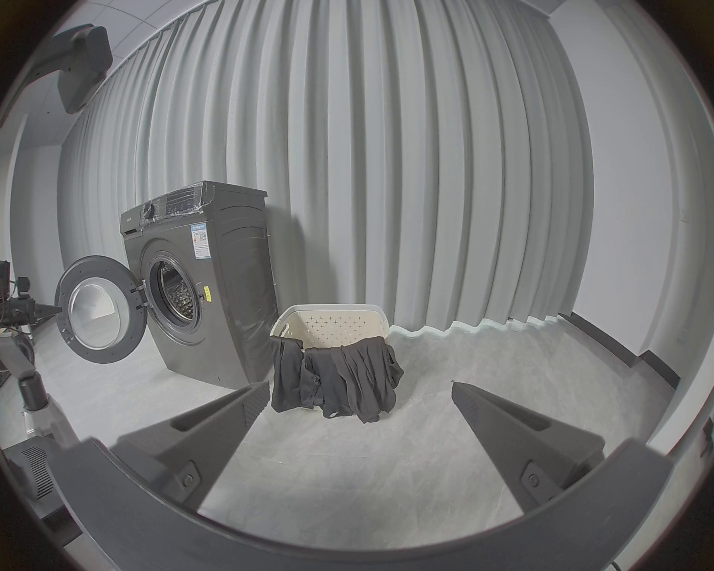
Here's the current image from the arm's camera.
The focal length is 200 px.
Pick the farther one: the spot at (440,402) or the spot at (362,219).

The spot at (362,219)

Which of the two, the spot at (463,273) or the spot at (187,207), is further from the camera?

The spot at (463,273)

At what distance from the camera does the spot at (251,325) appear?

0.748 meters

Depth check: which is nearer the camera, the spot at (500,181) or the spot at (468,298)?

The spot at (500,181)

